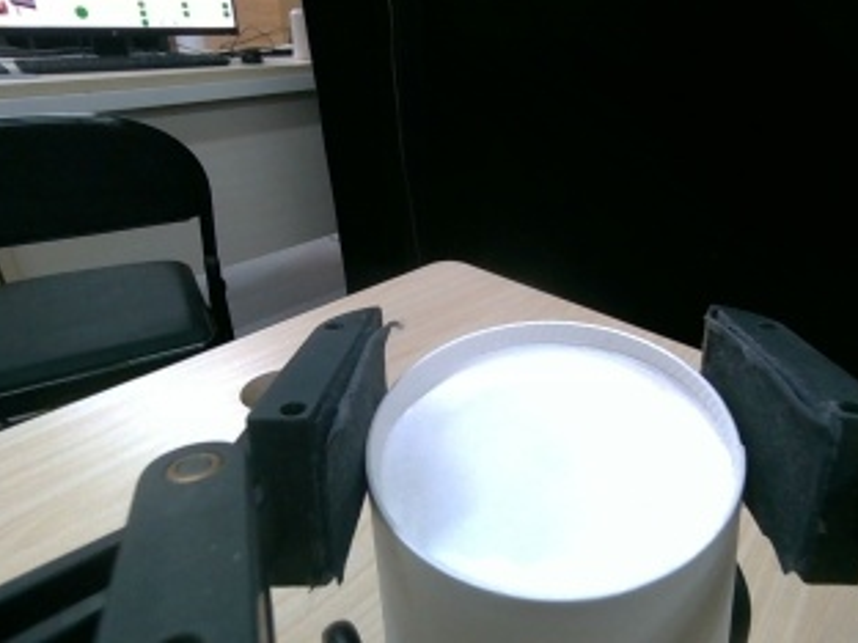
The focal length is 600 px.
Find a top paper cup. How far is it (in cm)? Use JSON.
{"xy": [556, 474], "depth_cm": 8.2}
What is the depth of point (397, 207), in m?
1.526
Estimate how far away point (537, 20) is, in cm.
119.4
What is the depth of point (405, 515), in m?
0.079
